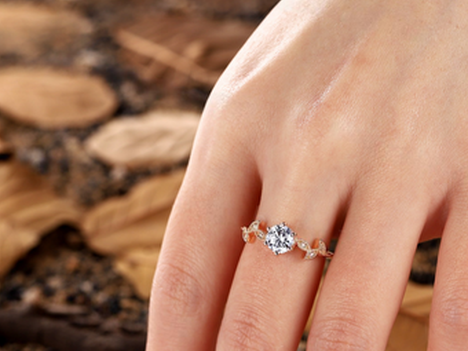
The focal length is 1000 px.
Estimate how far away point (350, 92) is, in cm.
20.4
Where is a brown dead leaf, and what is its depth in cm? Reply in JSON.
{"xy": [182, 48], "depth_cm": 38.8}
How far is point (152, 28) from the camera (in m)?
0.411
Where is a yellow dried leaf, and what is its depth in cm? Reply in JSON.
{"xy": [417, 339], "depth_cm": 24.7}
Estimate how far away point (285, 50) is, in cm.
21.1
